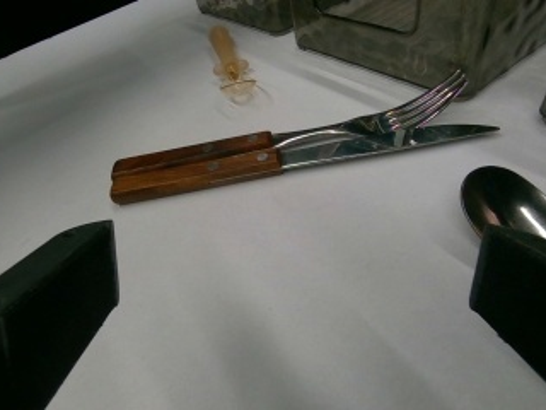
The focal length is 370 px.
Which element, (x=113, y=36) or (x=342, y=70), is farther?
(x=113, y=36)

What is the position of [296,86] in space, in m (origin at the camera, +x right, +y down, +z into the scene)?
(0.016, -0.082, 0.257)

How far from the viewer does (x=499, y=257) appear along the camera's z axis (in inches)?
3.22

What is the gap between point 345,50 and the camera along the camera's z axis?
258 mm

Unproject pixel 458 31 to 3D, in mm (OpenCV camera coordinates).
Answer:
(94, -88, 192)

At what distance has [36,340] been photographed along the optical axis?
59 mm

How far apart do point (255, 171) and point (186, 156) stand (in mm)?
43

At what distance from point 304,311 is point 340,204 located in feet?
0.185

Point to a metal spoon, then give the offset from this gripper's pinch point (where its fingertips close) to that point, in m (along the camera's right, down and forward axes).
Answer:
(521, 207), offset (0.086, -0.006, 0.025)

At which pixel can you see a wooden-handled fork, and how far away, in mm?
(304, 137), 207 mm

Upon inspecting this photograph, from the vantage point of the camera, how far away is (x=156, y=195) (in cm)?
20.4

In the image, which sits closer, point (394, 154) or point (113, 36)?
point (394, 154)

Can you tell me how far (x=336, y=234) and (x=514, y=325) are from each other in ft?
0.293

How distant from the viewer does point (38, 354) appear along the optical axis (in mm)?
59

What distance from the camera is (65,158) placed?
25.8 centimetres

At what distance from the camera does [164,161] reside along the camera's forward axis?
0.212 meters

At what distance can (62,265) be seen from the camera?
0.066 m

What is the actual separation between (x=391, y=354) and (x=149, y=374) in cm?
8.8

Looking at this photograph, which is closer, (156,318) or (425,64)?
(156,318)
